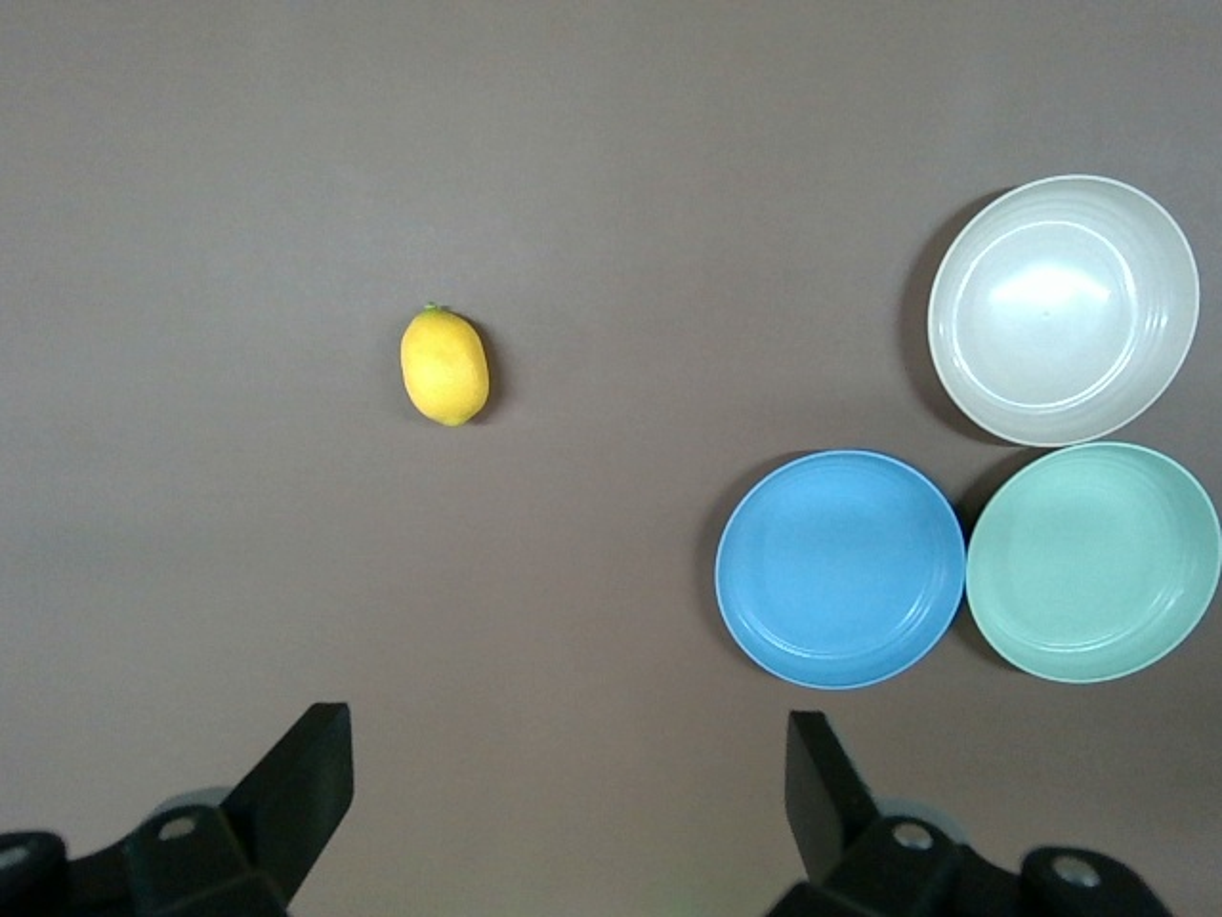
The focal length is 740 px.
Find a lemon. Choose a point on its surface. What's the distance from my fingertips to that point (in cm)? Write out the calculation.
Where the fingertips would meet: pixel (570, 746), depth ≈ 16.4 cm
Lemon: pixel (443, 358), depth ≈ 53.5 cm
Ahead = object depth − fingertip depth = 53.5 − 16.4 = 37.1 cm
Right of the fingertips ≈ -11.5 cm
Down from the fingertips ≈ -14.1 cm
Straight-line distance = √(ahead² + right² + down²) = √(37.1² + (-11.5)² + (-14.1)²) = 41.3 cm
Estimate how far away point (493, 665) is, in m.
0.64
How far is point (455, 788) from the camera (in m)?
0.66
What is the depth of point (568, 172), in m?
0.56
